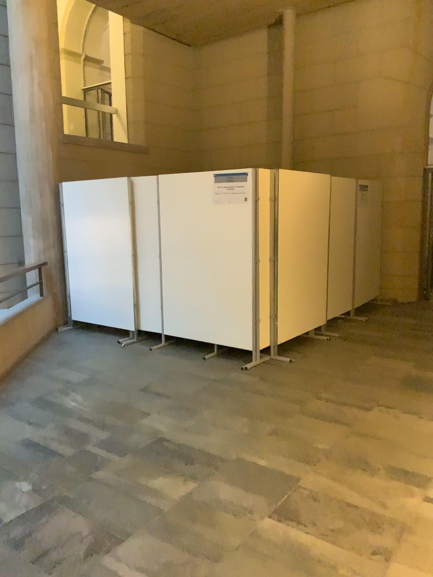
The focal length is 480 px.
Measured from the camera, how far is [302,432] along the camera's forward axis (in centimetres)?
328

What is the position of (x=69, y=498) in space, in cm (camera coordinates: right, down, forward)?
(-78, 116, 258)

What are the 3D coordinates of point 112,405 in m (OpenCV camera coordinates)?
(-0.82, 0.98, 3.81)

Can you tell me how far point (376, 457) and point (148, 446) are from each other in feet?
4.72

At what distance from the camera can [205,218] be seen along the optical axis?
493cm

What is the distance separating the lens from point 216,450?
3.06 m

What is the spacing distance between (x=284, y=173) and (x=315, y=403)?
2.25m

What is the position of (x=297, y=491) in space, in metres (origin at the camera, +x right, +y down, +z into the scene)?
(0.44, 1.13, 2.60)

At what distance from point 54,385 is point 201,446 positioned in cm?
175

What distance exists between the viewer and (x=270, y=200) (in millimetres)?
4664

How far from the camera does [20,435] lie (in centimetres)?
331

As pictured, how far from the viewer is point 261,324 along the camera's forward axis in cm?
480

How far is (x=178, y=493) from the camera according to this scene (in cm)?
260

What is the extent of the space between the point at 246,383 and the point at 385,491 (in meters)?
1.83

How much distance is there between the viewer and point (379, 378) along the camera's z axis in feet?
14.0

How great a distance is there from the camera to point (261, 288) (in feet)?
15.5

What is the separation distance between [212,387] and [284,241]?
65.7 inches

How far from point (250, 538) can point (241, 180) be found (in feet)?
10.7
